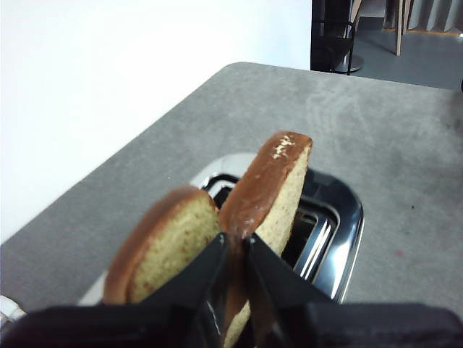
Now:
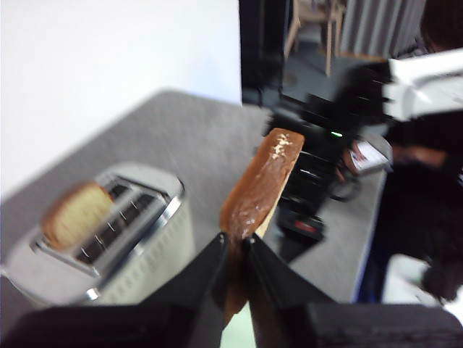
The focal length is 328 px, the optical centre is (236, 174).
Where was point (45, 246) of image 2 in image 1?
hidden
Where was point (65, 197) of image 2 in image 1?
[148, 216]
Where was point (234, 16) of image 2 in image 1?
out of view
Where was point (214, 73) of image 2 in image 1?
[286, 46]
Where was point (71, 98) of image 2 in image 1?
[129, 69]
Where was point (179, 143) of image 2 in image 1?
[269, 126]
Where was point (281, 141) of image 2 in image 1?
moved
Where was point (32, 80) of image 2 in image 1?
[80, 38]
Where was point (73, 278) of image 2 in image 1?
out of view
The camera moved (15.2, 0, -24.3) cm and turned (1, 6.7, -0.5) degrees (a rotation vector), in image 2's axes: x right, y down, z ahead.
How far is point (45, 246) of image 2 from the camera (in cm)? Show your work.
In image 1: hidden, so can't triangulate
Estimated depth ~ 44.7 cm
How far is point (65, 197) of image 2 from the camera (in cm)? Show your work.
In image 1: (148, 216)
Lens distortion: small
With the camera's turn undone = (148, 216) rotated by (-1, -6.7, 0.5) degrees = (105, 223)
Shift in x = 105 - 65 = 40 px
Pixels from centre = 105 - 236 = -131 px
Depth = (focal length * move right - pixels from centre * move ahead) / shift = (328 * 15.2 - (-131) * (-24.3)) / 40 = (4985.6 - 3183.3) / 40 = 1802.3 / 40 = 45.1 cm
